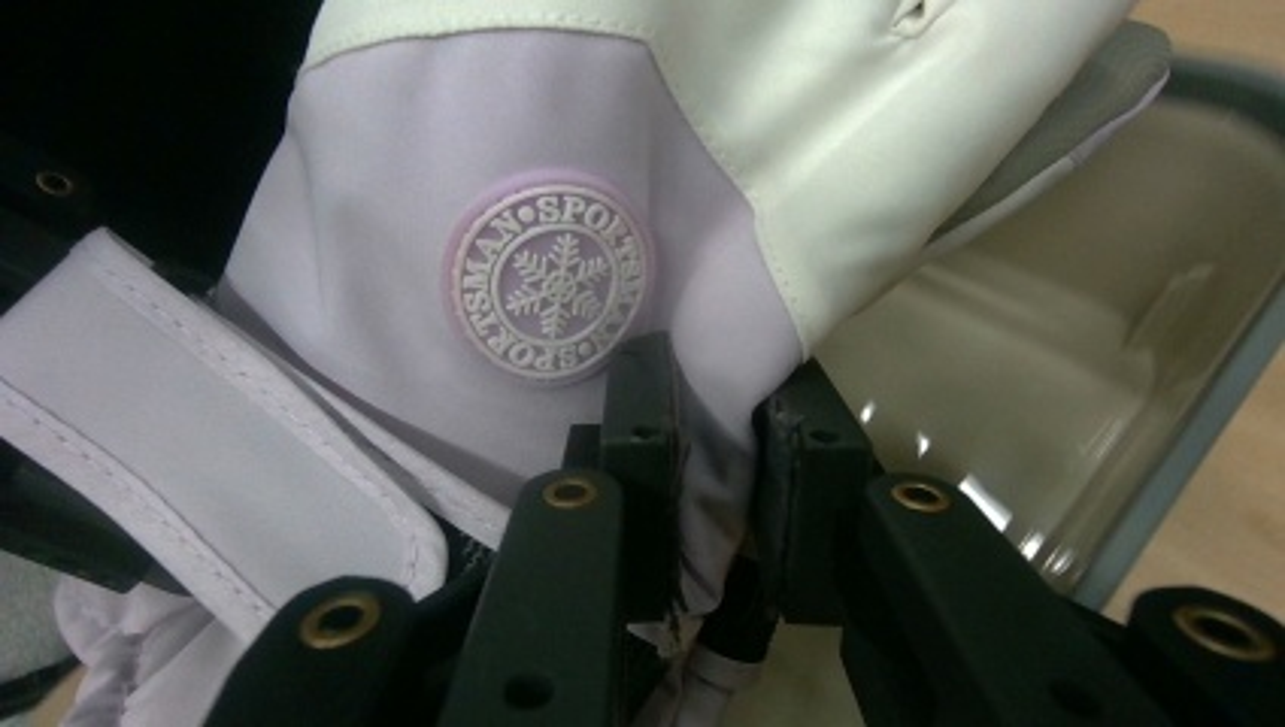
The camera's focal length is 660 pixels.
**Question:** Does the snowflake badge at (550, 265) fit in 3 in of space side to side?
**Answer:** yes

